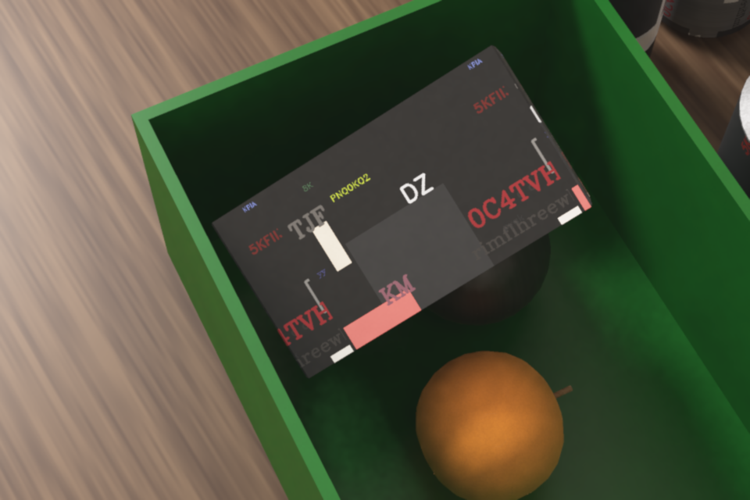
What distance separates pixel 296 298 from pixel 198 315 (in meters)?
0.121

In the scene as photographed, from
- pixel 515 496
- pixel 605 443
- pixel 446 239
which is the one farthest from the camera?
pixel 605 443

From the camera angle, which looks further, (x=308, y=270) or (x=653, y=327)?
(x=653, y=327)

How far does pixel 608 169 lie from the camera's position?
67.5 centimetres

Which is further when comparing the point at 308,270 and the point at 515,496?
the point at 515,496

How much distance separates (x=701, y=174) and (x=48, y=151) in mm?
320

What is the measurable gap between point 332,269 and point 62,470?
0.170 metres

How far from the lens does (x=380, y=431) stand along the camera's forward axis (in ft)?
2.131

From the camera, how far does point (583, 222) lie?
69.9 centimetres

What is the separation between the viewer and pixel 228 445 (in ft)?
2.131

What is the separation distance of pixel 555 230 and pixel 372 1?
16.2 centimetres

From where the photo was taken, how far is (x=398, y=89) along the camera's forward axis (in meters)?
0.658

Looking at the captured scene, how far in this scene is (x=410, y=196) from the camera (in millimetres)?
557

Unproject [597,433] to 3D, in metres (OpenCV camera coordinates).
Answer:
(0.098, 0.081, 0.650)

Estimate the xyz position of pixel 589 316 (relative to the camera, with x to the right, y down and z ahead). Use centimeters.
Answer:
(9.9, 3.1, 67.6)

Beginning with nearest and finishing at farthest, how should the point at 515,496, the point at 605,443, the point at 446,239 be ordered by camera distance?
the point at 446,239 → the point at 515,496 → the point at 605,443

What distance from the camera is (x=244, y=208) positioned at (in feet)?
1.857

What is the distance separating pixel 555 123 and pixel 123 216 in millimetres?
213

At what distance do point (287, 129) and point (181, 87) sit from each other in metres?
0.116

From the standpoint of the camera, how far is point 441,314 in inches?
25.42

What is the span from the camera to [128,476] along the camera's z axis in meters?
0.643

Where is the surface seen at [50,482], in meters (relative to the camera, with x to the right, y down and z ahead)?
(-0.142, 0.101, 0.642)
